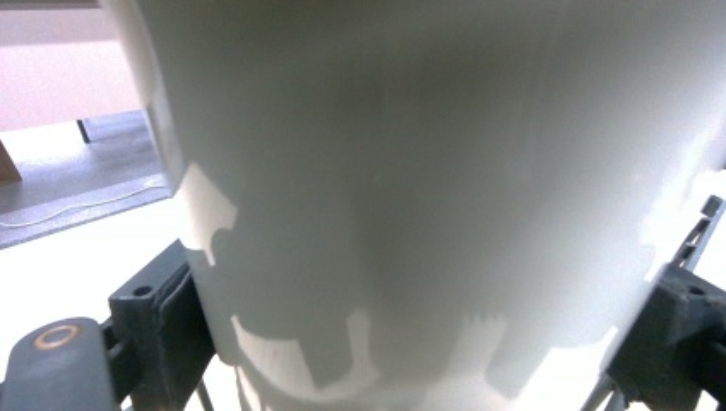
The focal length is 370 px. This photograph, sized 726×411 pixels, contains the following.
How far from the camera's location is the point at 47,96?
121.0 centimetres

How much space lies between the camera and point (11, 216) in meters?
1.366

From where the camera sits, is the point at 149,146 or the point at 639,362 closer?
the point at 639,362

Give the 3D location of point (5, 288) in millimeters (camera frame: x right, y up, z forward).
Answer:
(-231, -53, 239)

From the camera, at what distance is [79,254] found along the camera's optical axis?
269mm

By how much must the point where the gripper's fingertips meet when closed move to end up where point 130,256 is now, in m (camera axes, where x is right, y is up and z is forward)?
(-0.180, -0.029, 0.158)

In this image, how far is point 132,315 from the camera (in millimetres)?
62

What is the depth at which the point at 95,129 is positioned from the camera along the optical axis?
202.3 centimetres

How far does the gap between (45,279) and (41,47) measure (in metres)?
1.298

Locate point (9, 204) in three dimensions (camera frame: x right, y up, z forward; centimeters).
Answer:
(-136.5, 0.5, 142.4)

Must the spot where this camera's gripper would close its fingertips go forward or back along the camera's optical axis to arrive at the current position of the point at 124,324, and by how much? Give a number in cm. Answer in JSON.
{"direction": "back", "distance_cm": 5.1}

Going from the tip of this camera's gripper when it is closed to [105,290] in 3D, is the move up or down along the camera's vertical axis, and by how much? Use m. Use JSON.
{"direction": "down", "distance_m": 0.048}

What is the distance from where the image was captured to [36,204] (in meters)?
1.438

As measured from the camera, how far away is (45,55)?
45.33 inches

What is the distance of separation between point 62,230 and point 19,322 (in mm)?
95

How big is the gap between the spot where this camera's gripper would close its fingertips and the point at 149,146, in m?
2.136

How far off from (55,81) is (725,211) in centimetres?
160.9

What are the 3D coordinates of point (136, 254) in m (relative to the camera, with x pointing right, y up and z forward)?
(-0.168, -0.036, 0.273)

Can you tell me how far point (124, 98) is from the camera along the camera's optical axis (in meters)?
1.358

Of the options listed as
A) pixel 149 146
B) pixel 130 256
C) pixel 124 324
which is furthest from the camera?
pixel 149 146

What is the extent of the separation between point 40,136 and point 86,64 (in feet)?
3.334

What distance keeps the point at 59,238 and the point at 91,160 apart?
1826mm

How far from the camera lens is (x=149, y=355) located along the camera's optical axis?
6.4 cm

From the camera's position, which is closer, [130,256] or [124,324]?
[124,324]

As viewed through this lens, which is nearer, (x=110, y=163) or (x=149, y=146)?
(x=110, y=163)

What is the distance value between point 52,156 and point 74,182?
312 mm

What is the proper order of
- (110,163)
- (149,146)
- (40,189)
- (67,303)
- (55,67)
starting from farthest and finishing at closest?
(149,146) → (110,163) → (40,189) → (55,67) → (67,303)
